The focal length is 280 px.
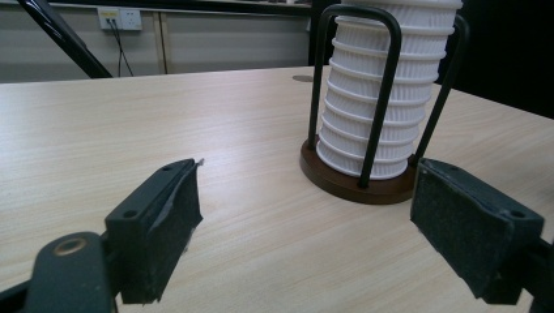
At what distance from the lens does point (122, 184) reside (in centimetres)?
21.1

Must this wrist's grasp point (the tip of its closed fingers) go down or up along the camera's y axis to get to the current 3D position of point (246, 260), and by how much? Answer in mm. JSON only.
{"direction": "down", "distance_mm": 51}

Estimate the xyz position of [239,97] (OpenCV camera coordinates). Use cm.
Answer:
(-5.4, -8.5, 40.4)

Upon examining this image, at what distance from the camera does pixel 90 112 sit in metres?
0.32

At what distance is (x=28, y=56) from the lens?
1.21 meters

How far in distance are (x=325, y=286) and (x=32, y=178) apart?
224 mm

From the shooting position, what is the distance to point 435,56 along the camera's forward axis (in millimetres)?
178

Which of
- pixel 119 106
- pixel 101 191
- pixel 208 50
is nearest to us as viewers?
pixel 101 191

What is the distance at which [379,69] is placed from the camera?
0.18 m

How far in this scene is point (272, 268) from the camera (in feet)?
0.51

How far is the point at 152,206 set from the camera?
0.07 meters

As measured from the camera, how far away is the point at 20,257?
15.0 centimetres

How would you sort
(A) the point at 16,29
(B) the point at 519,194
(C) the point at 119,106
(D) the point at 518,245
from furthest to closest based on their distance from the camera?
1. (A) the point at 16,29
2. (C) the point at 119,106
3. (B) the point at 519,194
4. (D) the point at 518,245

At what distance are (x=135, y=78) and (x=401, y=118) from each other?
0.41 m

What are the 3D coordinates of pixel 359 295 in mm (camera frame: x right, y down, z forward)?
(43, 72, 146)

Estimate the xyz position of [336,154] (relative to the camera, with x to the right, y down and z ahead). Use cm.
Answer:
(4.6, -0.2, 22.3)

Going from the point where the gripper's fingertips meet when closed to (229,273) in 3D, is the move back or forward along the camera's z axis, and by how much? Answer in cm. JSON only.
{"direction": "forward", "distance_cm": 3.8}

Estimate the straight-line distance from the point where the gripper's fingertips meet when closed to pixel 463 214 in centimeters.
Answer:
5.6

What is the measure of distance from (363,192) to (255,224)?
0.271 feet

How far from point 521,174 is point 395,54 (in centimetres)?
21.1

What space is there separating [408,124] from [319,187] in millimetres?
79

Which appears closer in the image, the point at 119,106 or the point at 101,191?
the point at 101,191

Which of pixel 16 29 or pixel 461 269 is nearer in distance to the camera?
pixel 461 269

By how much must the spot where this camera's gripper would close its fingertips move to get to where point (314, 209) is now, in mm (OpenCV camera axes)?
(17, 30, 89)

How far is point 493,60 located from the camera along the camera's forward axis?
632 mm

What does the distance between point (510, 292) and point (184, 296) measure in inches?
5.06

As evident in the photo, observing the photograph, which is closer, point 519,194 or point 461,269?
point 461,269
